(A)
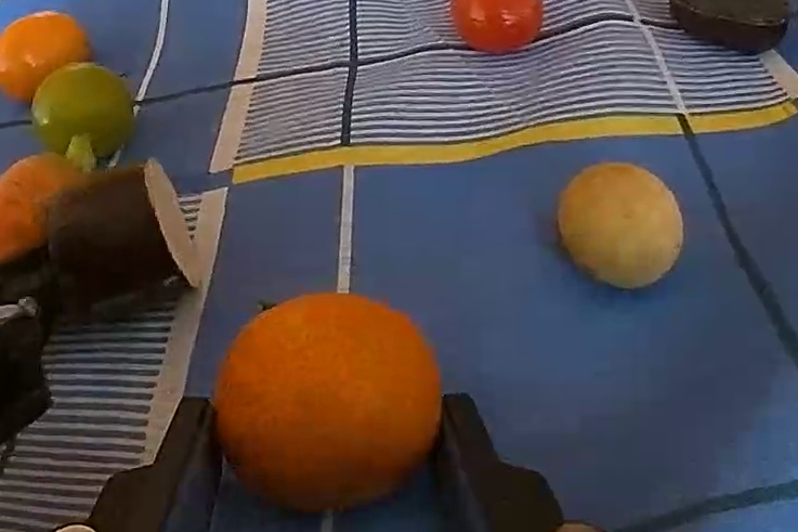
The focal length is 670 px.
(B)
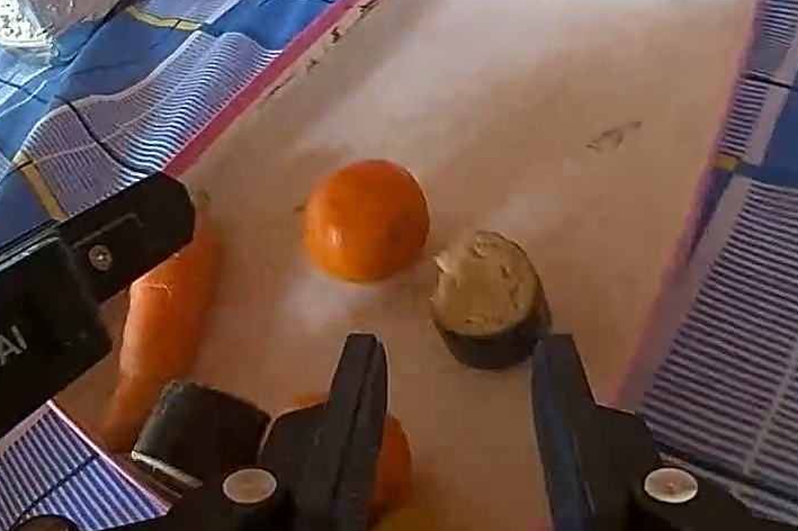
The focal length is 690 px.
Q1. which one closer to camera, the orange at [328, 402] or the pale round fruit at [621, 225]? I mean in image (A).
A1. the orange

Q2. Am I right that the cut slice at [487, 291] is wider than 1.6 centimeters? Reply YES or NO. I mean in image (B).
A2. YES

